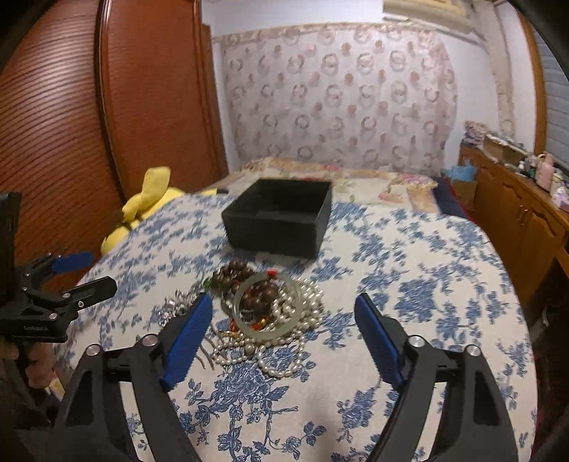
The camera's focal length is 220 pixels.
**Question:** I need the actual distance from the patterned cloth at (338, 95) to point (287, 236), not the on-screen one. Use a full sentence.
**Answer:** The straight-line distance between the patterned cloth at (338, 95) and point (287, 236) is 2.00 metres.

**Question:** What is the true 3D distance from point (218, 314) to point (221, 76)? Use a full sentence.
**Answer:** In the real scene, point (218, 314) and point (221, 76) are separated by 2.50 metres, point to point.

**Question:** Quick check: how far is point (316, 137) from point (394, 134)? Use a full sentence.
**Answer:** As the crow flies, point (316, 137) to point (394, 134) is 0.77 metres.

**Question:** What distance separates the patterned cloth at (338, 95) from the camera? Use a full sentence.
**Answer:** The distance from the camera to the patterned cloth at (338, 95) comes out to 1.67 metres.

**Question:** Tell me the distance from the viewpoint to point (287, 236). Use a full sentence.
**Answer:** Measured from the camera, point (287, 236) is 0.27 metres away.

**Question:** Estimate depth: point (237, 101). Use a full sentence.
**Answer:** The distance from the camera to point (237, 101) comes out to 1.96 metres.

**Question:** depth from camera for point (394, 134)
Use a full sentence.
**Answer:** The camera sees point (394, 134) at a depth of 1.70 metres.

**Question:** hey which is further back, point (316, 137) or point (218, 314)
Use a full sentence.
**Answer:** Depth comparison of point (316, 137) and point (218, 314): the farther is point (316, 137).

